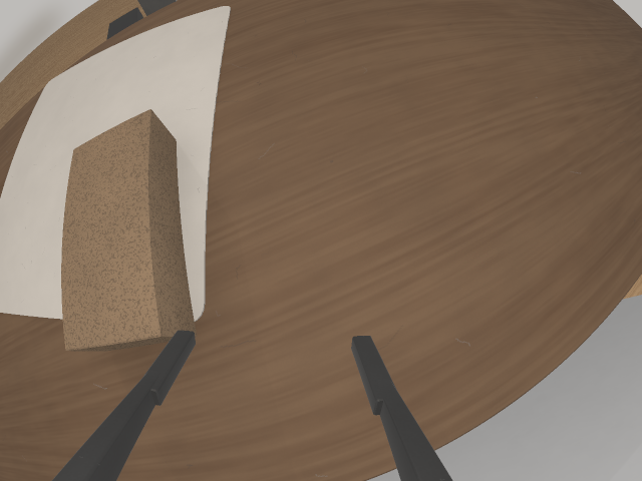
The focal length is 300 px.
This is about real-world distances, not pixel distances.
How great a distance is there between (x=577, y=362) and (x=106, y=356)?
98.3 centimetres

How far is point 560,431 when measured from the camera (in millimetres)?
373

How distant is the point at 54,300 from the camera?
15.9cm

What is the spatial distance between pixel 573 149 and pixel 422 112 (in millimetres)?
135

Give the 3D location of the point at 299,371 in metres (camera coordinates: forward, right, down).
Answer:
(0.144, -0.010, 0.067)

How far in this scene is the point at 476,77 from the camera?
0.195 metres

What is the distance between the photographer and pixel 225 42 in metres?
0.224

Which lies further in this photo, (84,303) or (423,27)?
(423,27)

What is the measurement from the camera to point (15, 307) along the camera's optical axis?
0.521 ft

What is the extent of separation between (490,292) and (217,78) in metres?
0.246

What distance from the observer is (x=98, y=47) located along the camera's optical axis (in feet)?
0.850

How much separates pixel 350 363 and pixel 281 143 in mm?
137

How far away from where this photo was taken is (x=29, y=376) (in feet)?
0.467

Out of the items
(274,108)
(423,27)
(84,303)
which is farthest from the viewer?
(423,27)

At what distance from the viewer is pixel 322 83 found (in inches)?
7.78

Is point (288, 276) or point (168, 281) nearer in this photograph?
point (168, 281)

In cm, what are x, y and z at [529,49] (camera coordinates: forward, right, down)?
(20.8, 21.7, -19.1)
